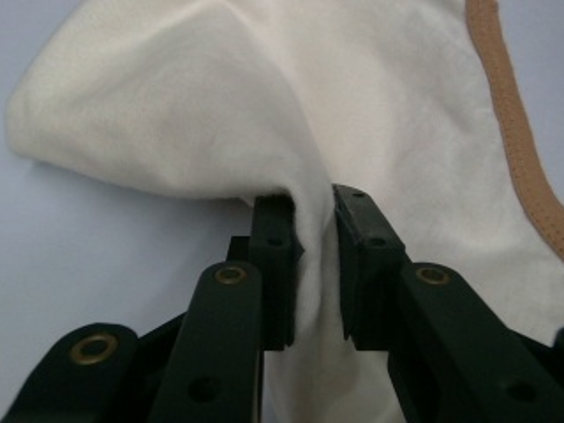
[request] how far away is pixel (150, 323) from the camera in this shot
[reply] Approximately 11.4 cm
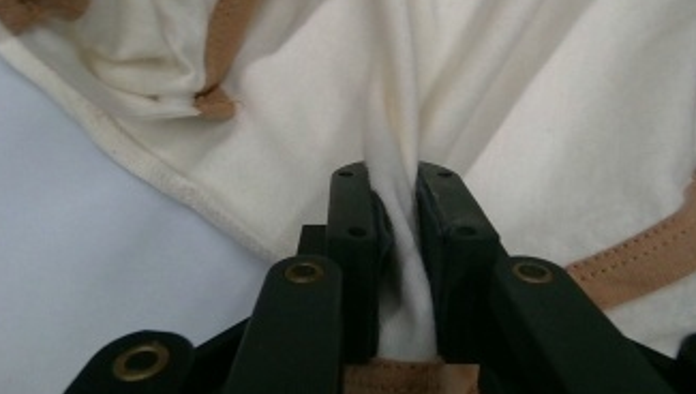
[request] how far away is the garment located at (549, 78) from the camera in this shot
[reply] Approximately 11.3 cm
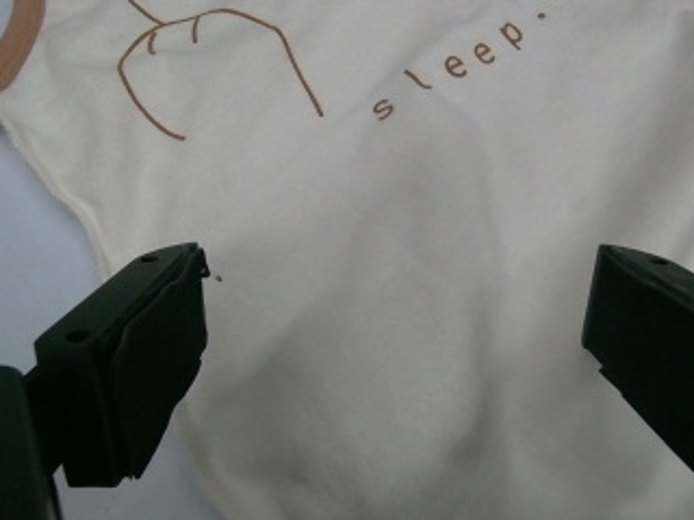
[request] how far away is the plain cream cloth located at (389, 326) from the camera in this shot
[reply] Approximately 11.9 cm
